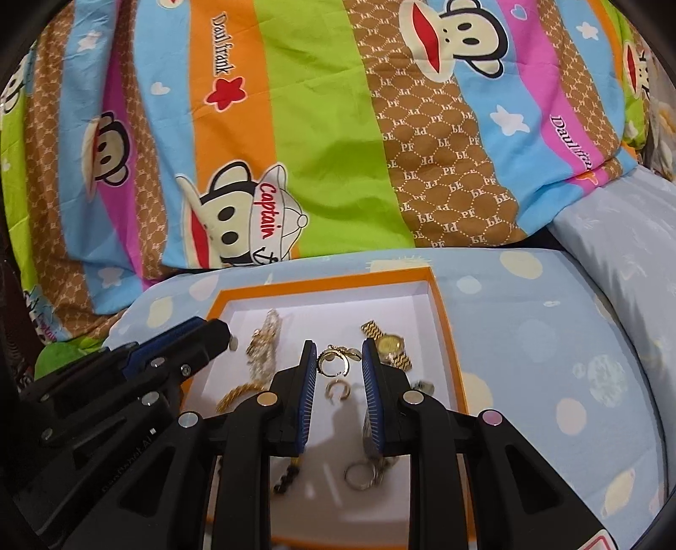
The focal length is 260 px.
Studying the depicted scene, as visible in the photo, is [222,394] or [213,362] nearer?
[222,394]

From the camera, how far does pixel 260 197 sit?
35.6cm

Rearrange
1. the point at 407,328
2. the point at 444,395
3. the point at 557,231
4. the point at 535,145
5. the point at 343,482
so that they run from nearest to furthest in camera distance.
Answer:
the point at 343,482 → the point at 444,395 → the point at 407,328 → the point at 557,231 → the point at 535,145

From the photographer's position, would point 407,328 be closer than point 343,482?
No

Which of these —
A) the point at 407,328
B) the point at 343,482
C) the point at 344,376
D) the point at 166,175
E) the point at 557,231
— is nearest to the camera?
the point at 343,482

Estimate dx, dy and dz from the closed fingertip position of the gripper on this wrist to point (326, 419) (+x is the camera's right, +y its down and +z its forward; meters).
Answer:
(-0.010, 0.057, 0.036)

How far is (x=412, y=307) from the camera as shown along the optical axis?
0.220 metres

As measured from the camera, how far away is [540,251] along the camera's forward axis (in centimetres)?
24.0

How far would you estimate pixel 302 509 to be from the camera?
11.7 centimetres

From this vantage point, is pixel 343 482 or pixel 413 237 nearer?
pixel 343 482

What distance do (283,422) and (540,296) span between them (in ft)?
0.801

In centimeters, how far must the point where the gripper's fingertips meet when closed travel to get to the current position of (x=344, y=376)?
6.2

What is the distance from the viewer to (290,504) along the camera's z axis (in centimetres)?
12.1

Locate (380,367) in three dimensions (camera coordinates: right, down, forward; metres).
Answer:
(0.016, 0.032, 0.098)

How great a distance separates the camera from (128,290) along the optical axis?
0.441 meters

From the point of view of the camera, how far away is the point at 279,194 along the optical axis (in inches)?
13.71

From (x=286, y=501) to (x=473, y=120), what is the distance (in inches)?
17.90

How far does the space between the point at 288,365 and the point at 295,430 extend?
0.458 ft

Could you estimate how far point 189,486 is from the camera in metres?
0.042

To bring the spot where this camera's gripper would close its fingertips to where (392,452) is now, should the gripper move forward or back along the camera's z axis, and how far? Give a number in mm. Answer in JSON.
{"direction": "back", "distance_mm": 63}

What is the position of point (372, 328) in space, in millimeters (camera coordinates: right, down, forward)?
(27, 35, 213)

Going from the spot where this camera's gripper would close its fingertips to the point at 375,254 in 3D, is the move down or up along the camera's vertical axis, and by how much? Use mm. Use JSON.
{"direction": "up", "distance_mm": 72}

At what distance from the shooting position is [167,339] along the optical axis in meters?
0.111

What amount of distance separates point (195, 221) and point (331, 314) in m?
0.285

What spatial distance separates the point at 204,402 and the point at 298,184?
0.932 feet

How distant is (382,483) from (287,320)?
0.163m

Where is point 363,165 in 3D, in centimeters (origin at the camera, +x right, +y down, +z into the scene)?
(3.2, -15.7, 31.8)
